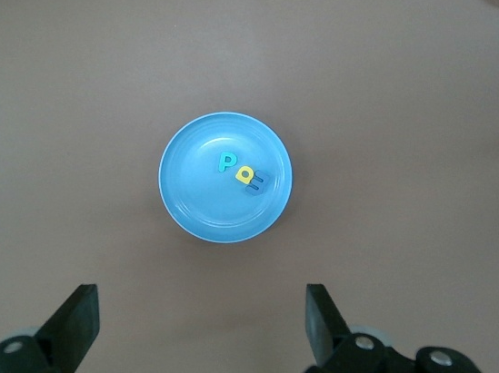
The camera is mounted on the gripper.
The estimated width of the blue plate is twenty centimetres.
